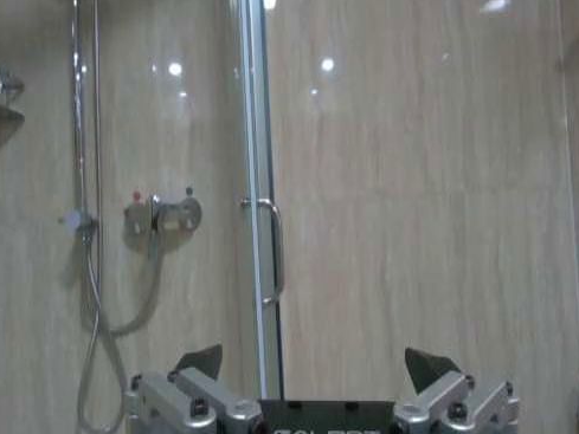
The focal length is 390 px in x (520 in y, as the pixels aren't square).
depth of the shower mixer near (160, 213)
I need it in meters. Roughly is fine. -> 1.02 m or so.
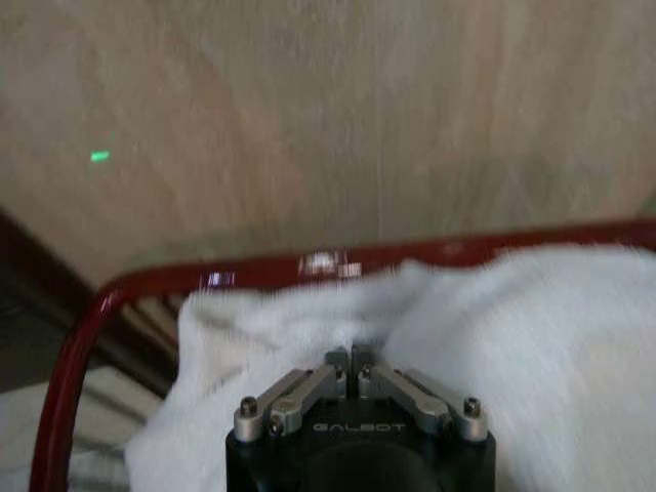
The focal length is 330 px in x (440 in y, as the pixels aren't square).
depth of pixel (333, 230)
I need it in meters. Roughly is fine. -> 0.27 m or so.
